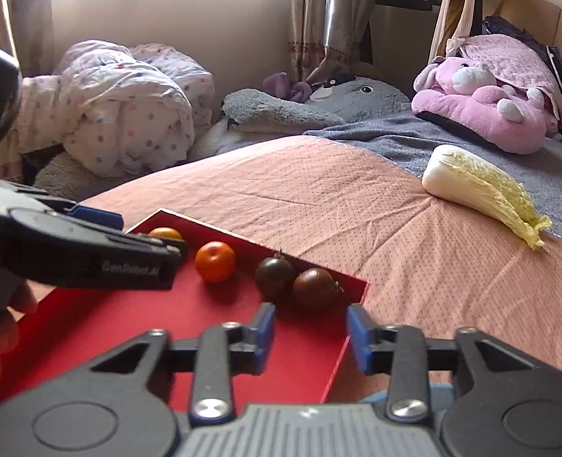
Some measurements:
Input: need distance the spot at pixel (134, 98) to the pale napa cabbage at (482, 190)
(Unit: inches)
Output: roughly 31.4 inches
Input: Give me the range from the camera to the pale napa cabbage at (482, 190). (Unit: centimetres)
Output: roughly 41.3 centimetres
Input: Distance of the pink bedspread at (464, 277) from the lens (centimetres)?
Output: roughly 33.4 centimetres
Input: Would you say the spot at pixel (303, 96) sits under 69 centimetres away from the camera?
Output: no
